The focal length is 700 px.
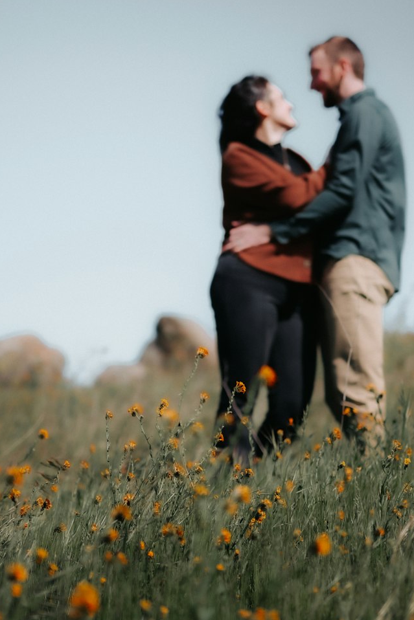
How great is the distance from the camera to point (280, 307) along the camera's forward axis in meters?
3.64

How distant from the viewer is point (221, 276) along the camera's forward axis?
11.7ft

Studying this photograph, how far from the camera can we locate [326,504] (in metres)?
2.43

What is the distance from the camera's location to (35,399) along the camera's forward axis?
27.3 ft

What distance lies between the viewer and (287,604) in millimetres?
1718

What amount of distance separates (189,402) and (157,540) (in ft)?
20.0

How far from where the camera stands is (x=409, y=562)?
1916 millimetres

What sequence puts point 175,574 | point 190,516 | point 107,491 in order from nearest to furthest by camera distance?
point 175,574 → point 190,516 → point 107,491

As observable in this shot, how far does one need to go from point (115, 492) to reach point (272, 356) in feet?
5.12

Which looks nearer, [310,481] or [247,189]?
[310,481]

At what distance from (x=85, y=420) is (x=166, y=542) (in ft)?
16.1

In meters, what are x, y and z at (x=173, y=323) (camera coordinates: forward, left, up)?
(14.85, 0.71, -0.29)

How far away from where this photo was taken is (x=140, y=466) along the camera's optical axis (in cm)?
260

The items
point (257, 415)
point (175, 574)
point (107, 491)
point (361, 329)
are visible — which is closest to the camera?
point (175, 574)

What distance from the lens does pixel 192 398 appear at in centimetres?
837

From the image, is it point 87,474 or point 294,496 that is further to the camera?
point 87,474

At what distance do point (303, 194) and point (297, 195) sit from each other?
0.13 ft

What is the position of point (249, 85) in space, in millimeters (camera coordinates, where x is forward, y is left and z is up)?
(3782, -228, 1220)

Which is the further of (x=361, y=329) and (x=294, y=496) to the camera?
(x=361, y=329)

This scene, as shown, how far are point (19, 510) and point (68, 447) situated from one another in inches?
144

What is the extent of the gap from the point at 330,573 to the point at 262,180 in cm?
213

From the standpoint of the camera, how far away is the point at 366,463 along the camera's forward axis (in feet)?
9.64

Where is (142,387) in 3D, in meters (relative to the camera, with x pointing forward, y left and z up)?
(9.45, 0.86, -1.04)
